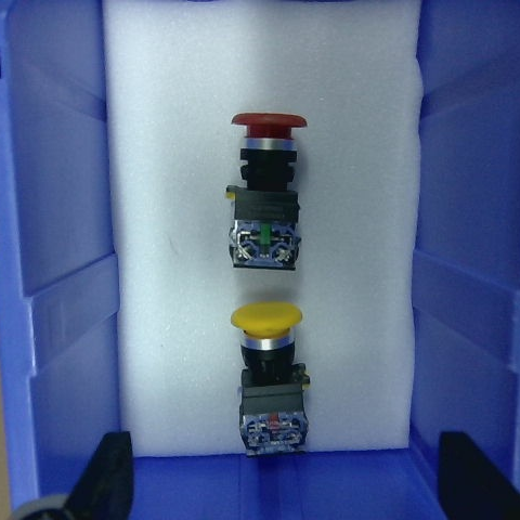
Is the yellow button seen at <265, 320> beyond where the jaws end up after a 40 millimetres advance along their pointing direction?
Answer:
yes
